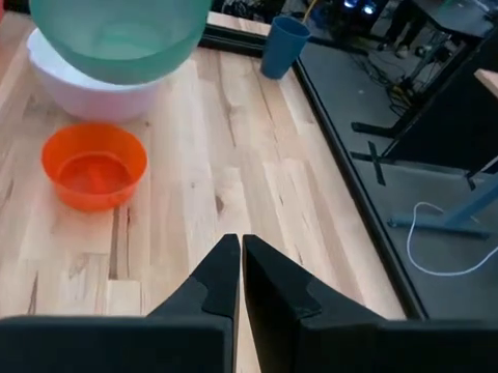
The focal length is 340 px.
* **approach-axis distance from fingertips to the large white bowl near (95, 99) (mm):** 326
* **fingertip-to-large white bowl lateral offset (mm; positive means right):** -147
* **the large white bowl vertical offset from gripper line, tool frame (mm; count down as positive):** -14
